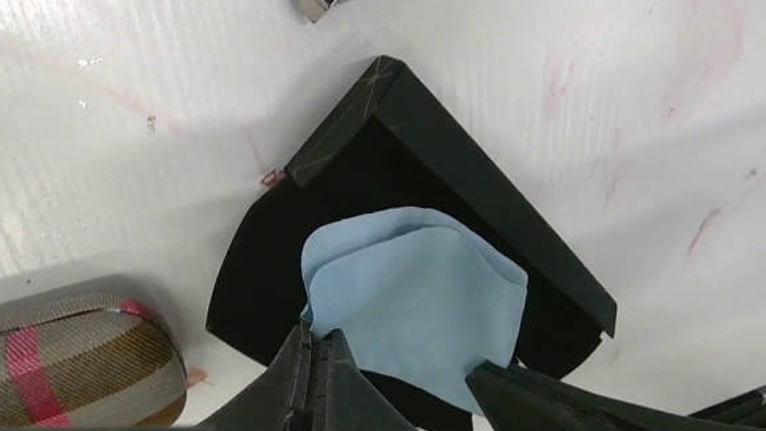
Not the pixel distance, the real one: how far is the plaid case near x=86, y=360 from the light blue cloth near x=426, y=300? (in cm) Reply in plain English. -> Approximately 11.1 cm.
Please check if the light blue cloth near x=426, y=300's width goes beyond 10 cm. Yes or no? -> no
